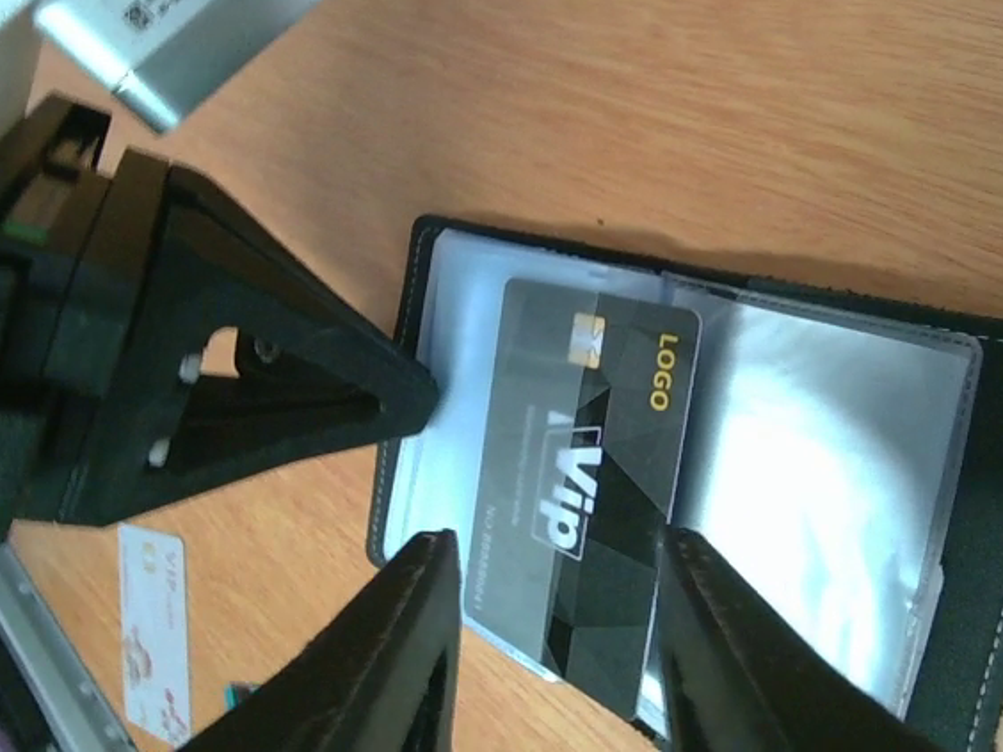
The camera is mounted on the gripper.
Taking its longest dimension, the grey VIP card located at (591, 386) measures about 8 centimetres.
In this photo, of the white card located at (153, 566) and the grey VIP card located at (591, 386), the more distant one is the white card.
